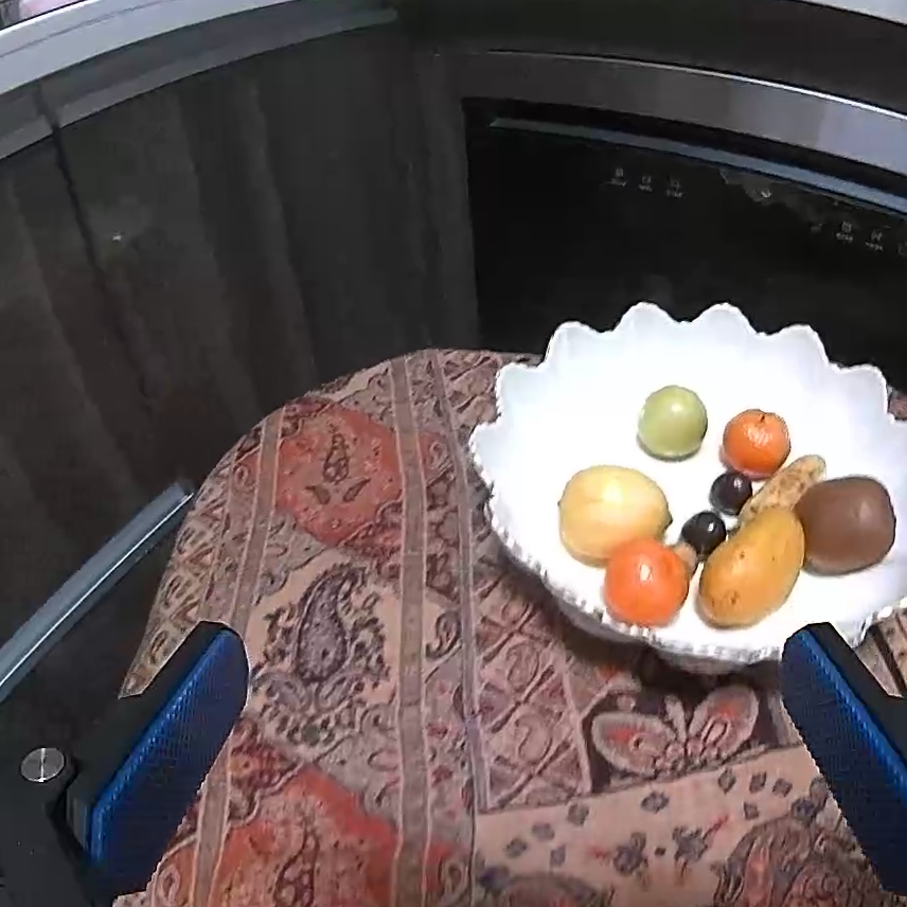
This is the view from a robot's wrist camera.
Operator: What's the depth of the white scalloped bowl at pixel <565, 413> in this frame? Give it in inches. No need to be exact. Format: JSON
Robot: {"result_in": 17}
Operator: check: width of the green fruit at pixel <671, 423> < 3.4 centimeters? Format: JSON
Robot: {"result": false}
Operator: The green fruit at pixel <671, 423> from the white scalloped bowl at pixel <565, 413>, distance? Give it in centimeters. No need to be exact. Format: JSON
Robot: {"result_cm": 7}
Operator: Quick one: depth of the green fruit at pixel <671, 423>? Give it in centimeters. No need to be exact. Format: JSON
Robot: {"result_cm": 42}
